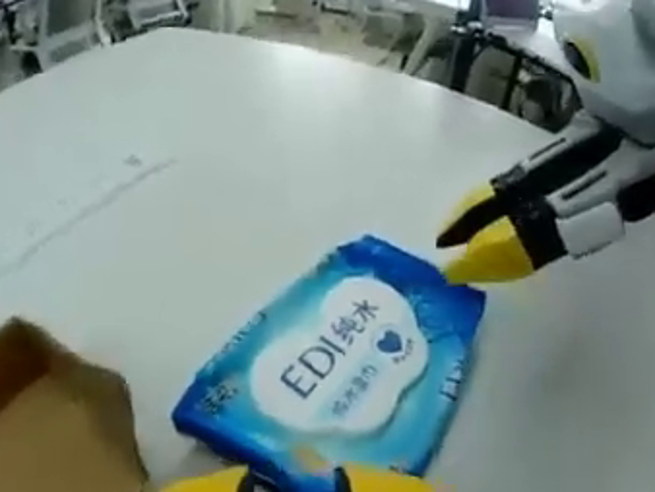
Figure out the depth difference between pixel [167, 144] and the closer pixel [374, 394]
238 millimetres
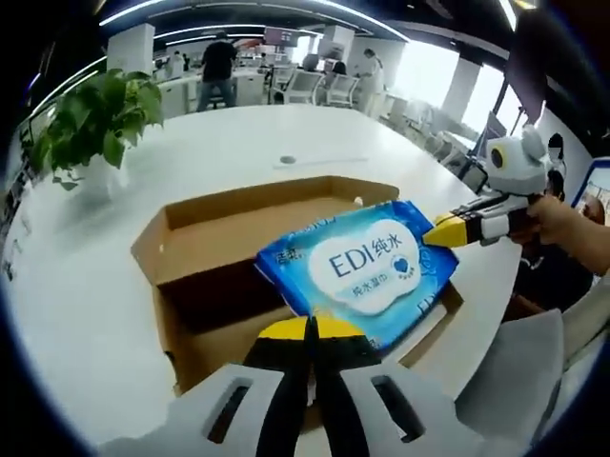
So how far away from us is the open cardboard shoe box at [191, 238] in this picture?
223 millimetres
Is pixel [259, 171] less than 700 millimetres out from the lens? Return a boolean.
True
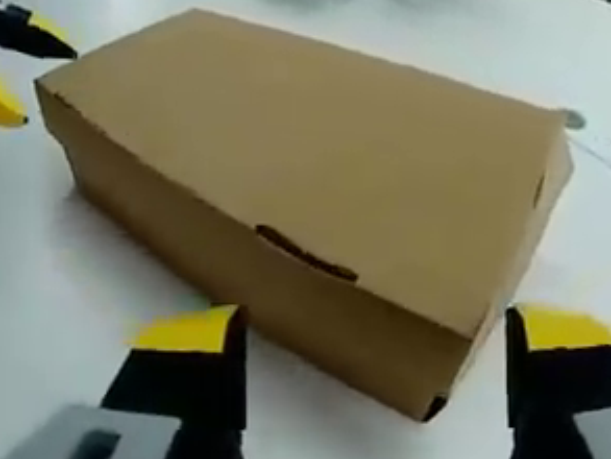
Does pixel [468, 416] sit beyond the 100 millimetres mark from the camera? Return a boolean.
True
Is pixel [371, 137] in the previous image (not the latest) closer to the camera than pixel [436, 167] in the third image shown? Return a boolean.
False
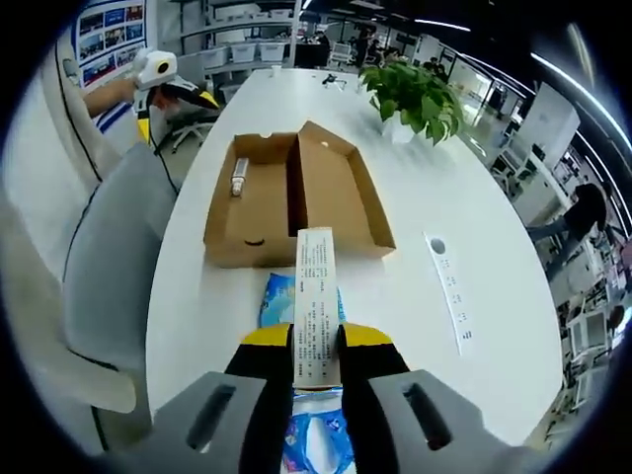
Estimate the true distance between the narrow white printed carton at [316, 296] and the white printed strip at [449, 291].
363 millimetres
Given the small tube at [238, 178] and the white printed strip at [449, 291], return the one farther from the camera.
The small tube
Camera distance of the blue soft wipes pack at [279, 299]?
284 millimetres
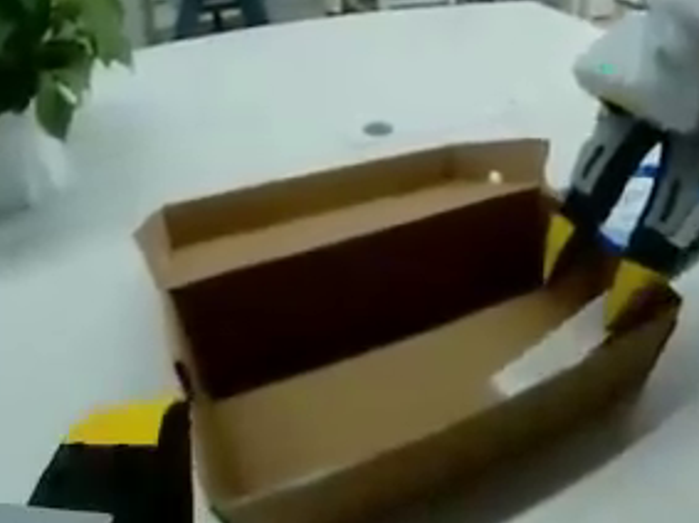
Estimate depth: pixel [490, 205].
379 millimetres
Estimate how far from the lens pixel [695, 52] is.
199 millimetres
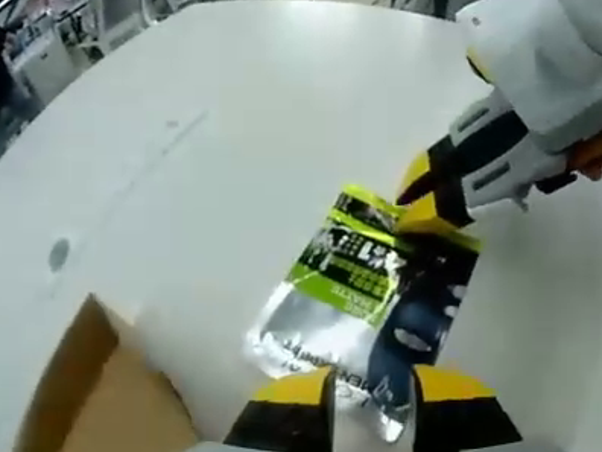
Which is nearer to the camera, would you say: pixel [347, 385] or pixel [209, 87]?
Pixel [347, 385]
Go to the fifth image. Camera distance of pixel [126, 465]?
86 millimetres
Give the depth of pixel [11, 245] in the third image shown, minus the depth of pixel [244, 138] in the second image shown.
-275 millimetres
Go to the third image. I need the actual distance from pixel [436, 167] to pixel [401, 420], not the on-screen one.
117 millimetres
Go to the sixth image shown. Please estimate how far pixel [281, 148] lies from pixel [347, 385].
225 millimetres
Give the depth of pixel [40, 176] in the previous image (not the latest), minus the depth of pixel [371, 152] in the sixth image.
271 millimetres
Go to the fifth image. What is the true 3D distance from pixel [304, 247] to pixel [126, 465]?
265 millimetres
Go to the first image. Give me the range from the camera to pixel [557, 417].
230 millimetres
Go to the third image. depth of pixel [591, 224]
263 millimetres
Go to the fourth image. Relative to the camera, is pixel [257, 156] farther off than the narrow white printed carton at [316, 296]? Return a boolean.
True
